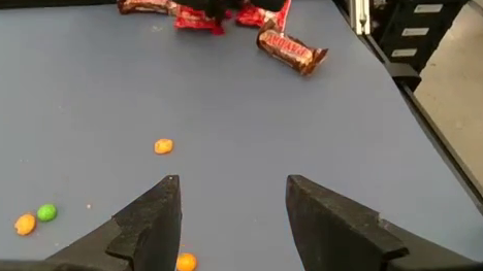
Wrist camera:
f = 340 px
Q: For a loop over y counting down from height-1 in top-left-origin pixel coordinates, which is reached first, the orange-red candy at (186, 262) or the red candy wrapper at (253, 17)?
A: the orange-red candy
Q: With one ping from a sonar on the camera, would it pick up the echo off the red candy wrapper after the one off the orange-red candy at (186, 262)?
A: yes
Q: Suppose a cable pulls the orange-red candy at (186, 262) and the red candy wrapper toward the lens at the same speed. Does the red candy wrapper arrive first?
A: no
